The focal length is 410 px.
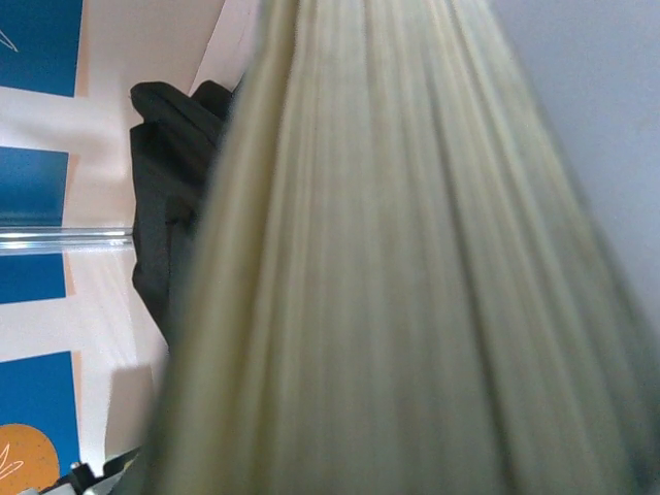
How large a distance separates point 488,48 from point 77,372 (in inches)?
33.90

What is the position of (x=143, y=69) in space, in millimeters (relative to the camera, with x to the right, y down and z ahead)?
(-247, -239, 542)

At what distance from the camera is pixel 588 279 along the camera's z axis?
0.160 meters

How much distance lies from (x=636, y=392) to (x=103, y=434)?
2.792 feet

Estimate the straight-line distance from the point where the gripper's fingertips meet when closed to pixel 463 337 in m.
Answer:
0.066

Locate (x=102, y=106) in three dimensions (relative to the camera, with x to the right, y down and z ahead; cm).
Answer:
(-32.3, -20.1, 57.8)

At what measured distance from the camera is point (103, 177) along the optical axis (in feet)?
2.356

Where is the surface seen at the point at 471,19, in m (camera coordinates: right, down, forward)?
(0.075, -0.118, 0.208)

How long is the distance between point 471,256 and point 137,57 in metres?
0.536

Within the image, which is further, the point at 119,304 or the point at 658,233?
the point at 119,304

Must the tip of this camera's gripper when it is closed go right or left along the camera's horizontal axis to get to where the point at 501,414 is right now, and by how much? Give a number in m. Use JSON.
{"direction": "right", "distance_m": 0.056}

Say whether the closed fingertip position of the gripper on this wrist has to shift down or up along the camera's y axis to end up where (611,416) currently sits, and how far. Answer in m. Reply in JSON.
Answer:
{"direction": "down", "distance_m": 0.025}

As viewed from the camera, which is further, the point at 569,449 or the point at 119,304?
the point at 119,304

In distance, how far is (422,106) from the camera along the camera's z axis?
0.651ft

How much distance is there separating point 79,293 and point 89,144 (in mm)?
344

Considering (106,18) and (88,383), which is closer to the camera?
(106,18)

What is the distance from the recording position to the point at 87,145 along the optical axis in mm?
638

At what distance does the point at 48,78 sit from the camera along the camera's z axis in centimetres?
51.6

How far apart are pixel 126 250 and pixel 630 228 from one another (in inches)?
37.42

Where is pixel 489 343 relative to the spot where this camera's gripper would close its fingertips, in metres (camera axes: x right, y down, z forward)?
(0.055, 0.000, 0.046)

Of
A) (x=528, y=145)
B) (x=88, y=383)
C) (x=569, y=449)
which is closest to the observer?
(x=569, y=449)

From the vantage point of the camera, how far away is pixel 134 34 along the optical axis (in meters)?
0.493

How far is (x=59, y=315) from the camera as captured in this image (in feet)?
2.584

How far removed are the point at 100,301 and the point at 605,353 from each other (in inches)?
35.51

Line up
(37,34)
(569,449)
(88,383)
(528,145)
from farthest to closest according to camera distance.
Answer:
(88,383), (37,34), (528,145), (569,449)

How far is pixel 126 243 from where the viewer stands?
0.911 m

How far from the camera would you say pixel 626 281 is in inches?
6.14
